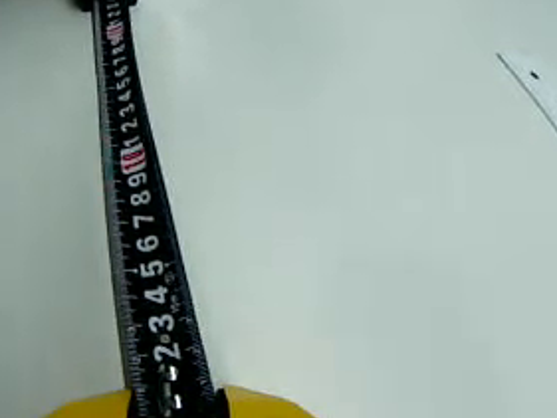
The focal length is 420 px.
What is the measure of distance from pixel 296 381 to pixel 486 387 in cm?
7.9

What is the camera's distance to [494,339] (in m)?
0.153

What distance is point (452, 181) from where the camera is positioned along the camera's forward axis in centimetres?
19.9

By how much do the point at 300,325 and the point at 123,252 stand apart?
0.217ft

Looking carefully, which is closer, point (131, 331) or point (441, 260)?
point (131, 331)

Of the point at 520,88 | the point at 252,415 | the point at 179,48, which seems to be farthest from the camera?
the point at 520,88

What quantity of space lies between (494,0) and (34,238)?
476 mm

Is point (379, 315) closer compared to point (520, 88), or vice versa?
point (379, 315)

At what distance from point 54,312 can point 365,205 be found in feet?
0.431

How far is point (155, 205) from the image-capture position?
146 mm

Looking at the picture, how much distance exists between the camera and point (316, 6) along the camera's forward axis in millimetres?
282

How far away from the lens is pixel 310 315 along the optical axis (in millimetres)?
147

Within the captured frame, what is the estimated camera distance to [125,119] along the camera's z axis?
0.558 ft

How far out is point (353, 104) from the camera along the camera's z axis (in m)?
0.219

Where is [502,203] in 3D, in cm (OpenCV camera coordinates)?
(11.8, -0.2, 19.7)

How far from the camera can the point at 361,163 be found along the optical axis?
19.4 centimetres

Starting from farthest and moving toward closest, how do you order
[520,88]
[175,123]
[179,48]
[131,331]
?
[520,88]
[179,48]
[175,123]
[131,331]

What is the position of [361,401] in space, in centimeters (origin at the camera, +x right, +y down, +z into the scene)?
(3.1, 6.5, 13.2)

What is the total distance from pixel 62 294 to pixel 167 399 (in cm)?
5.8

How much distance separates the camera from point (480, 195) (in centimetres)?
19.7

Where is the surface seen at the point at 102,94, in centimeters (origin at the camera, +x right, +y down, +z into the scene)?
(-8.2, -5.5, 18.2)

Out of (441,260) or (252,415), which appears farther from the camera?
(441,260)

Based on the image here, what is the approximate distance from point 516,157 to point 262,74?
0.157 meters
